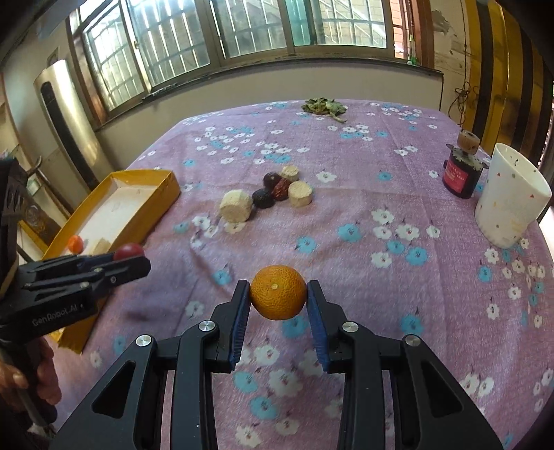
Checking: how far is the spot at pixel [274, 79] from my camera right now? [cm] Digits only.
100
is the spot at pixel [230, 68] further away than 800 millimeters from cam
Yes.
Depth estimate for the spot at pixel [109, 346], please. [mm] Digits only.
160
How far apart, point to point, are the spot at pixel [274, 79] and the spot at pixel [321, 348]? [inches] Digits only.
52
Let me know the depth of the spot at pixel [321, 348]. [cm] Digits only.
7
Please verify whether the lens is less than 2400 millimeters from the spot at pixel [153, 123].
Yes.
